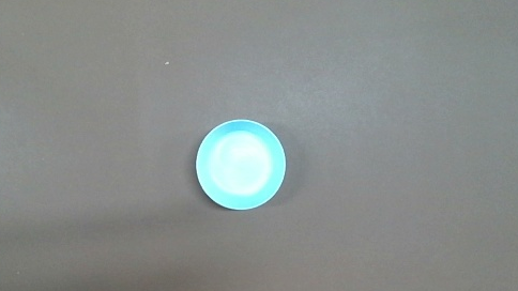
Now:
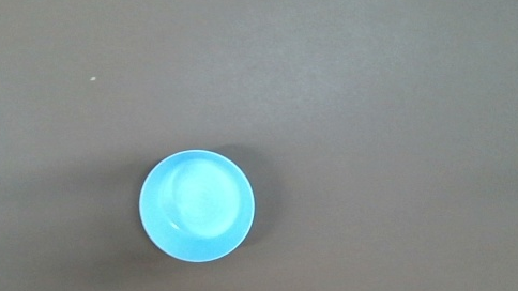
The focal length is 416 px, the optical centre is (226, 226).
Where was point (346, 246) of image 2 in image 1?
[353, 210]
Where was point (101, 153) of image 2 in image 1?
[168, 120]
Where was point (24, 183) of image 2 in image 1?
[104, 139]
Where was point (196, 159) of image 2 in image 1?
[243, 129]
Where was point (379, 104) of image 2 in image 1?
[385, 99]
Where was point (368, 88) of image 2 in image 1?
[378, 86]
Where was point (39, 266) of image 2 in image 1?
[106, 208]
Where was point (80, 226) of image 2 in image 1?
[144, 177]
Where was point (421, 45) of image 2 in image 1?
[419, 57]
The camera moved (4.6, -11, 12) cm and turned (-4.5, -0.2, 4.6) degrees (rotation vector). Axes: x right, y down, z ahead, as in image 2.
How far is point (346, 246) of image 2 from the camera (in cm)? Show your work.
In image 1: (353, 210)
Lens distortion: small
With the camera's turn undone = (353, 210) rotated by (4.5, 0.2, -4.6) degrees = (352, 167)
Shift in y = 167 - 246 = -79 px
Pixels from centre = 167 - 226 = -59 px
Depth = (focal length * move down - pixels from centre * move ahead) / shift = (416 * (-11) - (-59) * 12) / (-79) = (-4576 - (-708)) / (-79) = -3868 / (-79) = 49.0 cm
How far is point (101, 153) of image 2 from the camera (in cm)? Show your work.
In image 1: (168, 120)
Lens distortion: small
With the camera's turn undone = (168, 120) rotated by (4.5, 0.2, -4.6) degrees = (158, 90)
Shift in y = 90 - 153 = -63 px
Pixels from centre = 90 - 226 = -136 px
Depth = (focal length * move down - pixels from centre * move ahead) / shift = (416 * (-11) - (-136) * 12) / (-63) = (-4576 - (-1632)) / (-63) = -2944 / (-63) = 46.7 cm
